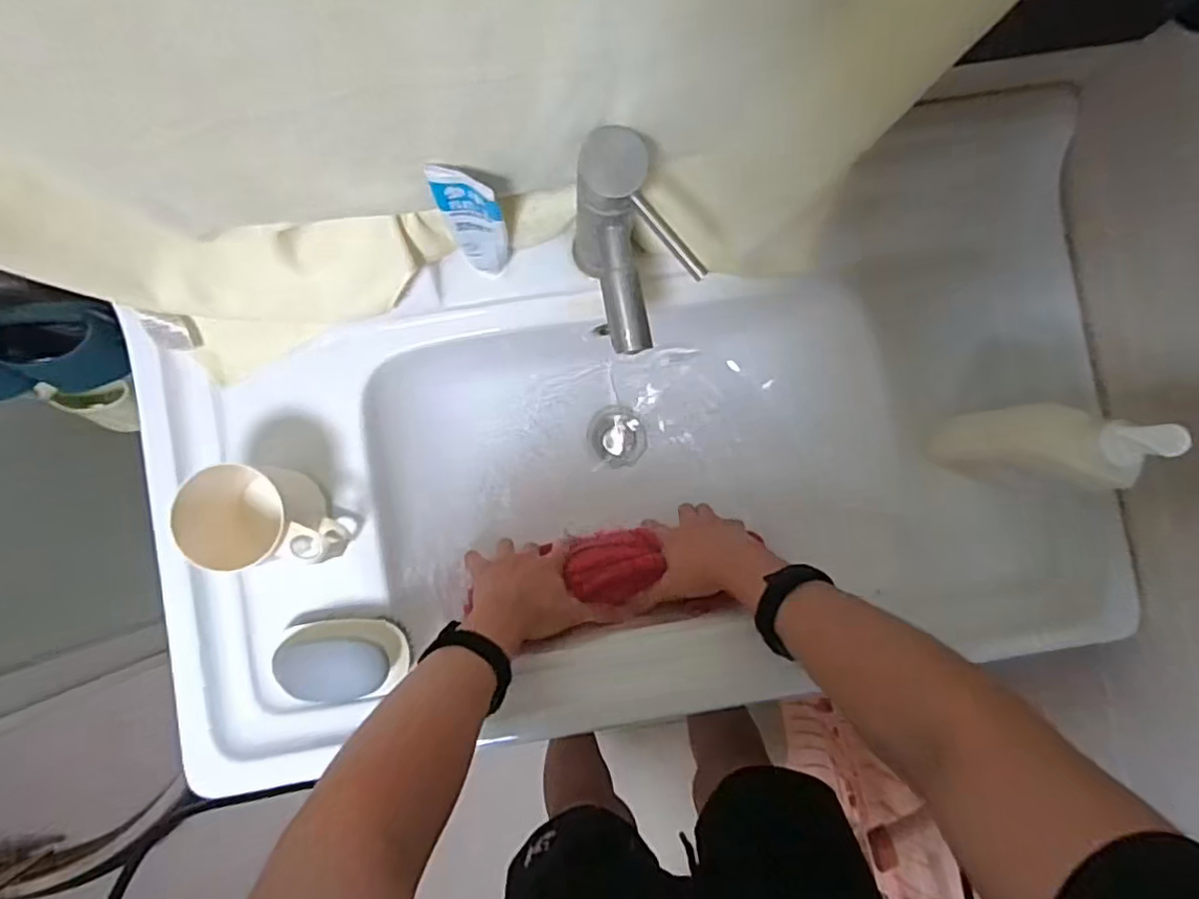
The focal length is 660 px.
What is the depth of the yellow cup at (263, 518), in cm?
54.1
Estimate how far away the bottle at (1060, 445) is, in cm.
49.2
